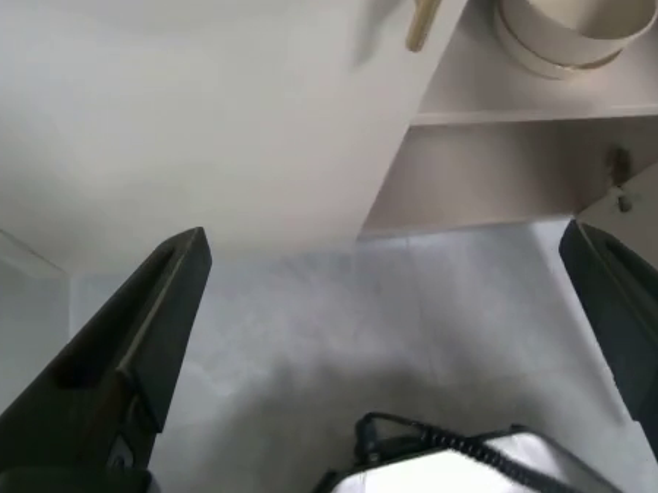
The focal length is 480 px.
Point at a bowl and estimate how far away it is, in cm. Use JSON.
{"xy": [576, 16], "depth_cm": 51.8}
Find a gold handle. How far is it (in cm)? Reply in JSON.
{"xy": [417, 28], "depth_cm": 26.8}
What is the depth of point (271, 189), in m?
0.486
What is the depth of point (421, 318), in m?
0.814
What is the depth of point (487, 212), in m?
0.746
